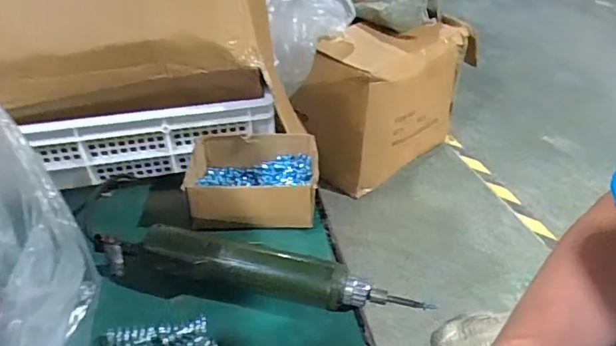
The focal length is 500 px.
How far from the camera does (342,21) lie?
4.137 feet

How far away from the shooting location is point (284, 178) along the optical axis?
532mm

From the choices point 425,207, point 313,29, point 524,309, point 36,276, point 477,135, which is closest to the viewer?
point 524,309

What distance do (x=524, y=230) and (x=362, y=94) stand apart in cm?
58.5

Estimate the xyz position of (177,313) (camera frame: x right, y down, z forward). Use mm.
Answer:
(-110, 119, 428)

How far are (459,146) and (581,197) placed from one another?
0.381 m

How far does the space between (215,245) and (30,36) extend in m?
0.495

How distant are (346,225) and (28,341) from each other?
1128mm

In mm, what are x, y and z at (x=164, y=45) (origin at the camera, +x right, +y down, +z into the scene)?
(-210, -186, 738)

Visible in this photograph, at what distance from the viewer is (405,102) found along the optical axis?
133.2 cm

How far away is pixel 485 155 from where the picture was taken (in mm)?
1590

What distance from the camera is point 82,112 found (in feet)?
2.676

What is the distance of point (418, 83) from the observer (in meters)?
1.322

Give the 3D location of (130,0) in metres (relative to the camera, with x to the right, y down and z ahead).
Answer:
(-0.266, -0.259, 0.756)

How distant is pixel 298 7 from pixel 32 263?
0.976 meters

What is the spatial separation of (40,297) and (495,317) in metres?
0.481

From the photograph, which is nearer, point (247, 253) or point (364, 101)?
point (247, 253)

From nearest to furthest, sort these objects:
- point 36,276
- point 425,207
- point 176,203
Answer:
point 36,276, point 176,203, point 425,207

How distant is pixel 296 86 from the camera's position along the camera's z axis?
123.3cm

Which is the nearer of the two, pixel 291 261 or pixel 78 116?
pixel 291 261

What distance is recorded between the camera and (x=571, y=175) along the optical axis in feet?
4.704

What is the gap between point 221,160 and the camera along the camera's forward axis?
550 mm

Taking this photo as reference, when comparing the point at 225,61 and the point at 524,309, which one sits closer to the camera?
the point at 524,309
